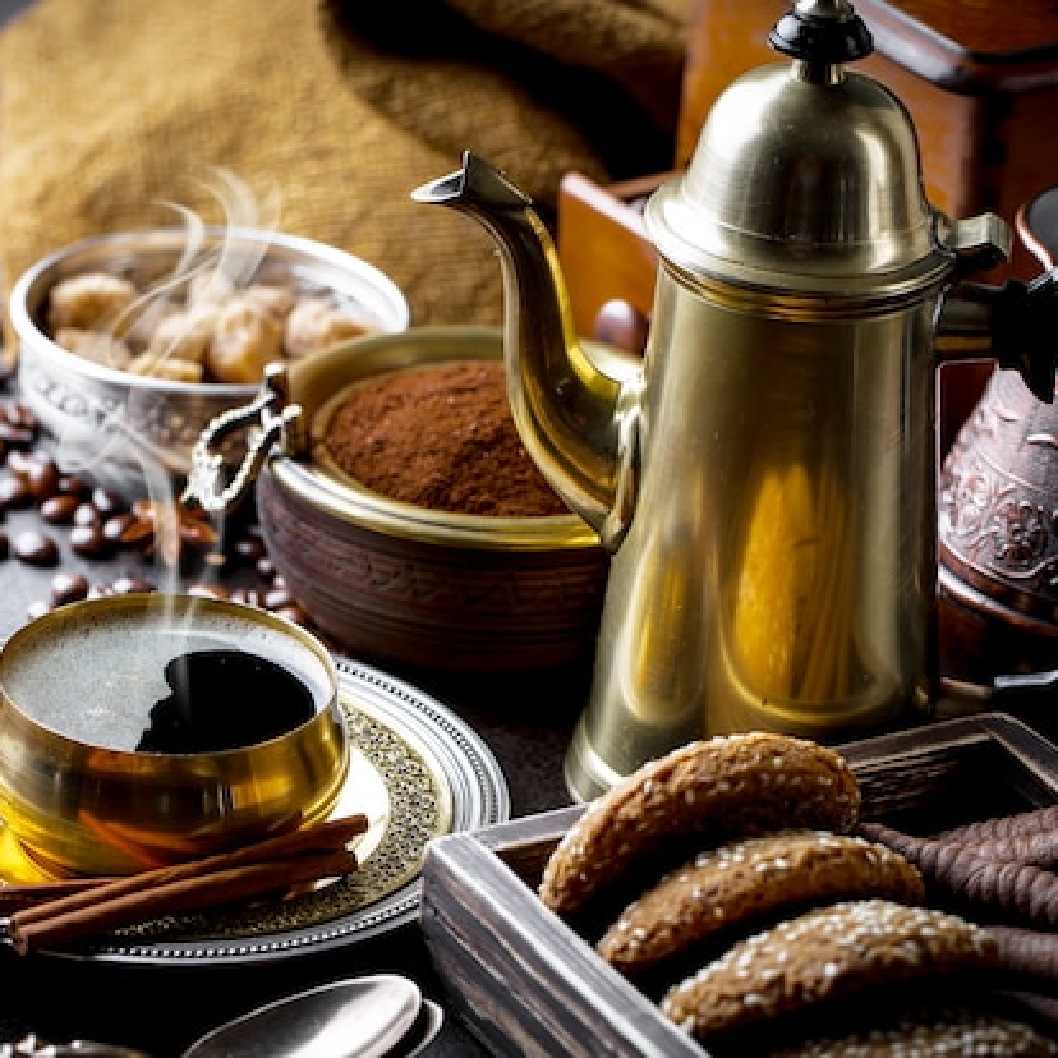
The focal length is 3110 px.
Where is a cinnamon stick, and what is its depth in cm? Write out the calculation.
Pixel: (203, 865)
Edges: (11, 918), (369, 821)
Span in the image = √((369 − 11)² + (918 − 821)²) = 371 px
Physical span ≈ 7.6 cm
Distance = focal length × physical span / span in the image = 3110 × 7.6 / 371 = 63.7 cm
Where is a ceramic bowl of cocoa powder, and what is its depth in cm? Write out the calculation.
Pixel: (425, 512)
Edges: (307, 364), (548, 665)
Span in the image = √((548 − 307)² + (665 − 364)²) = 386 px
Physical span ≈ 9.1 cm
Distance = focal length × physical span / span in the image = 3110 × 9.1 / 386 = 73.3 cm
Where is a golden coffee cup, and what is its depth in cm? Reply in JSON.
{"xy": [141, 729], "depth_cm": 63.4}
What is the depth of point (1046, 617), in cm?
69.5
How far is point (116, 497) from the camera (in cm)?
83.9
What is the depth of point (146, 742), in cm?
63.0
